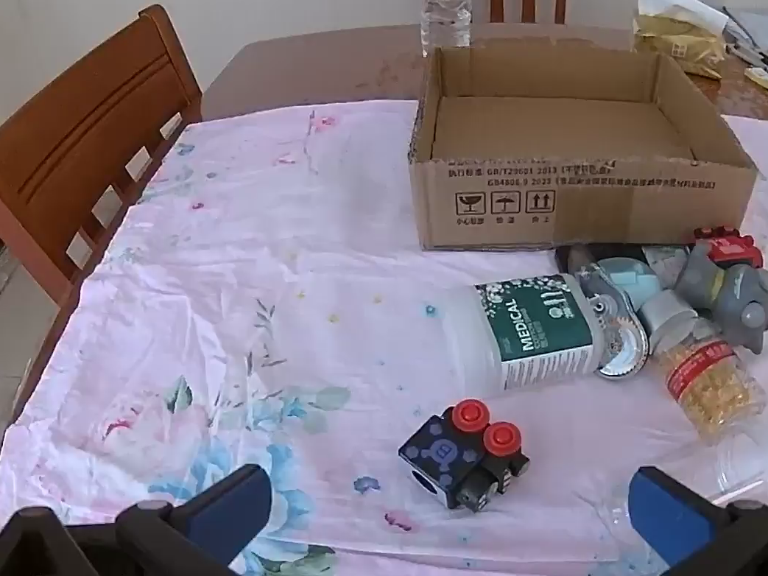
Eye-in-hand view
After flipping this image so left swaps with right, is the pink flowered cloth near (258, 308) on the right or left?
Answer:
Right.
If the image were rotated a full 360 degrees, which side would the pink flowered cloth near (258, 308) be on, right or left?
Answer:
Left.
